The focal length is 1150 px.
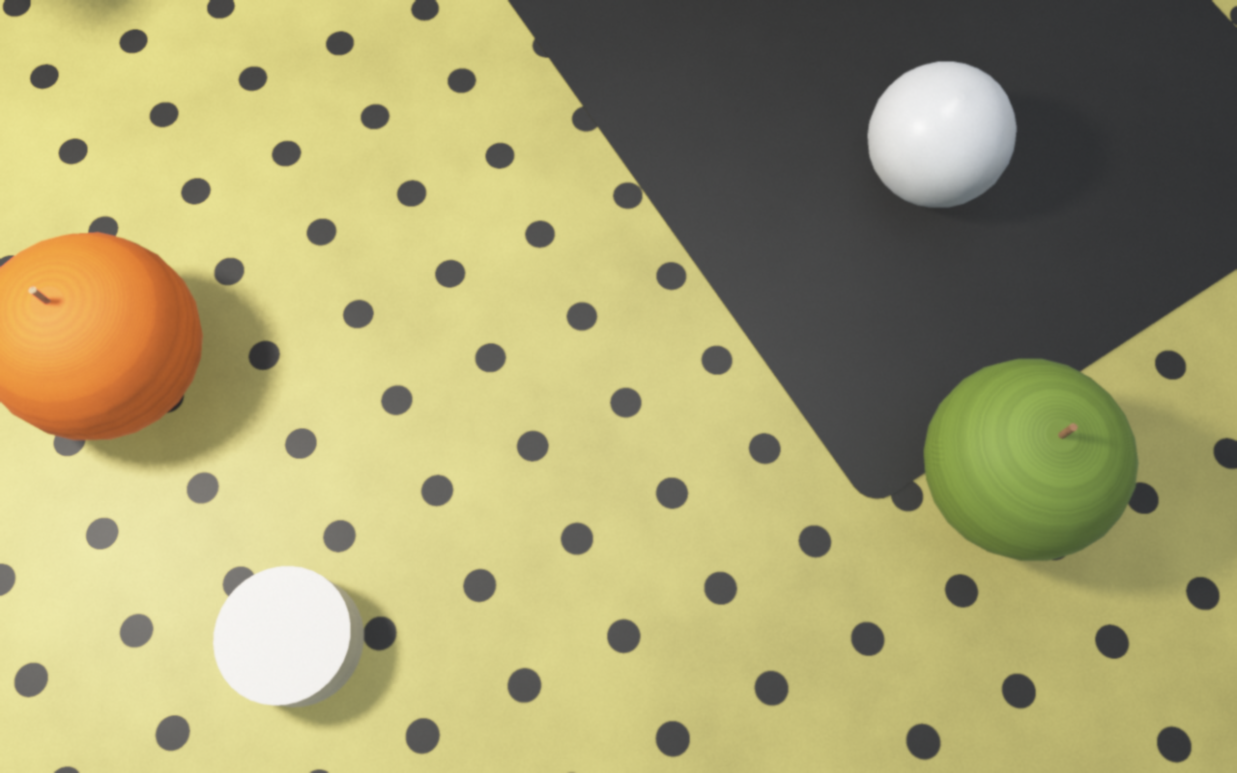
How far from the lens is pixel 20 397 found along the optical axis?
39.6cm

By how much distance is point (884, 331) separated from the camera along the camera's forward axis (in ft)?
1.517

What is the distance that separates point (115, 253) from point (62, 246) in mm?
18

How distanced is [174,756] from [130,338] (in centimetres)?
15.1

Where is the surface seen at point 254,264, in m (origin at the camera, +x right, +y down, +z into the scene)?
(-0.150, -0.050, 0.472)

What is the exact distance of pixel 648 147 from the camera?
1.599 ft

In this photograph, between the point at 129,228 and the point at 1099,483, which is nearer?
the point at 1099,483

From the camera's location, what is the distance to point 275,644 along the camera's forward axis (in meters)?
0.403

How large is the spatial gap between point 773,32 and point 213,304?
26.6 centimetres

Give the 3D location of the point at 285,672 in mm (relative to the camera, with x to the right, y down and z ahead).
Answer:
(-116, 100, 400)

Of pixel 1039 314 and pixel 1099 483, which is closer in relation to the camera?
pixel 1099 483

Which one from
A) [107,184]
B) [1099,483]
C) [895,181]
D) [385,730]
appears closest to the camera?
[1099,483]

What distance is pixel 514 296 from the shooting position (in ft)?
1.535

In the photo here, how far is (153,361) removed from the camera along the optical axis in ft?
1.327

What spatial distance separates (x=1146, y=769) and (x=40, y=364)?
0.413 metres

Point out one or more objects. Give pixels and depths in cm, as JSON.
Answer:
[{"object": "cylinder", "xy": [288, 638], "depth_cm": 40.4}]

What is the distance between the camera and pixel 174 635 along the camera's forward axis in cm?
42.7

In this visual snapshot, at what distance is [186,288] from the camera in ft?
1.407
